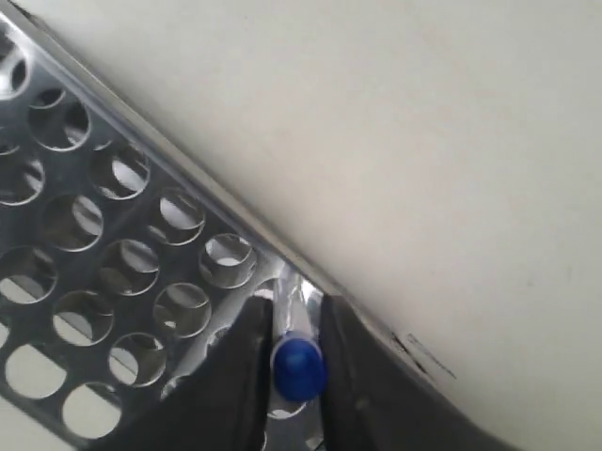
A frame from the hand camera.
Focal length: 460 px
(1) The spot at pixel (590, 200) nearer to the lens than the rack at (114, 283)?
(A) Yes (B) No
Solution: (B) No
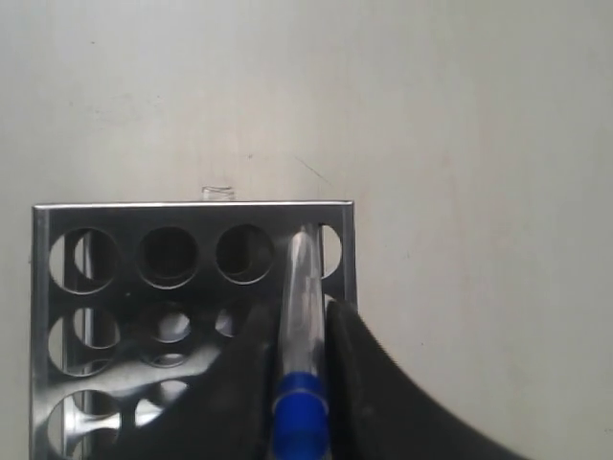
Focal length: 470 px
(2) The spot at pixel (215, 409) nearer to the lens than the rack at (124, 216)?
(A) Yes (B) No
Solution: (A) Yes
